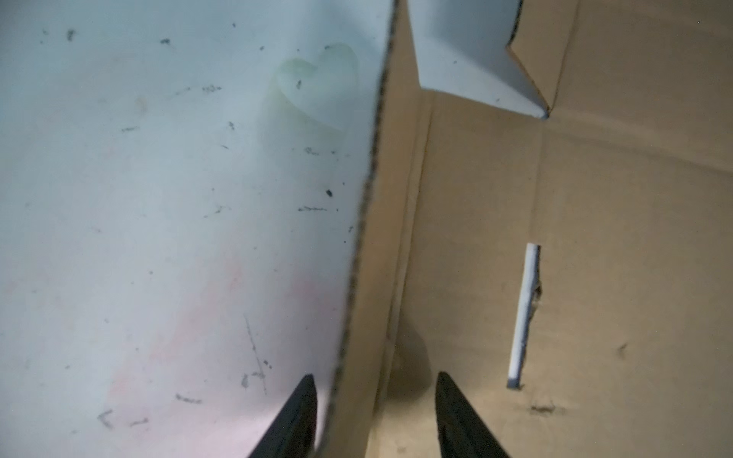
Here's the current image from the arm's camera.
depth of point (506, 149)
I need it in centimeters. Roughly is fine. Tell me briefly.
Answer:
The distance from the camera to point (506, 149) is 11 cm.
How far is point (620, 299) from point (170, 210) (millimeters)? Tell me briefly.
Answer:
The 3D distance between point (620, 299) and point (170, 210) comes to 197 mm.
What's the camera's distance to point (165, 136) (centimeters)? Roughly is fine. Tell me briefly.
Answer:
The z-distance from the camera to point (165, 136) is 10 cm.
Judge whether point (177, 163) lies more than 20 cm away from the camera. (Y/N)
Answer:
N.
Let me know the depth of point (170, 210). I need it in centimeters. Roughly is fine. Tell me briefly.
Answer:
In camera coordinates, point (170, 210) has a depth of 10 cm.
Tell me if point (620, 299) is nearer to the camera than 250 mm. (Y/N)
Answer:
Y.
